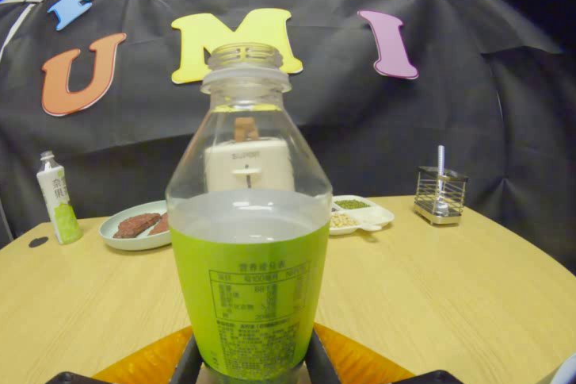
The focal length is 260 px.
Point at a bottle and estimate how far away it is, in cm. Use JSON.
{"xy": [250, 192], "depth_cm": 7.8}
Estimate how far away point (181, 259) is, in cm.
9.0
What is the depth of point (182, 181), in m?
0.084
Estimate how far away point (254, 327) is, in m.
0.088
